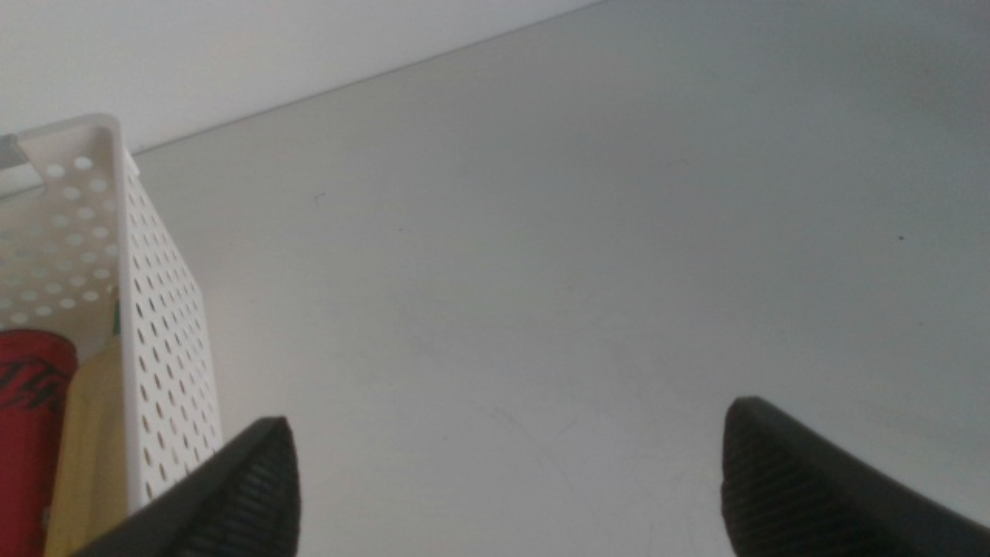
[request] In the image from the wrist camera, what shift lines the gripper up on the yellow bottle at (93,463)? I need it in cm.
[reply] 19 centimetres left / 13 centimetres down
[request] how far left or right do the fingers have to go to be in line with the slim red soda can at (31,418)
I need it in cm.
[reply] 25 centimetres left
[request] How far does the hand have to reach forward to get level with the yellow bottle at (93,463)? I need it in cm.
[reply] 18 centimetres
[request] What forward distance along the approach axis separates the fingertips from the slim red soda can at (31,418)? I need it in cm.
[reply] 22 centimetres
